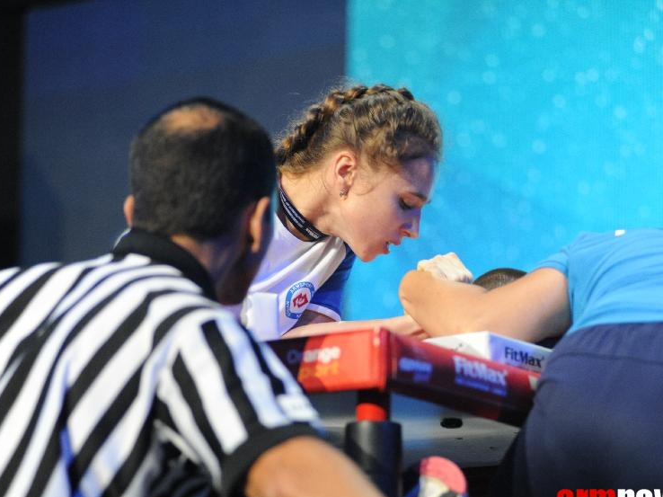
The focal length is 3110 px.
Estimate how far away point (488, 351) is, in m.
3.888
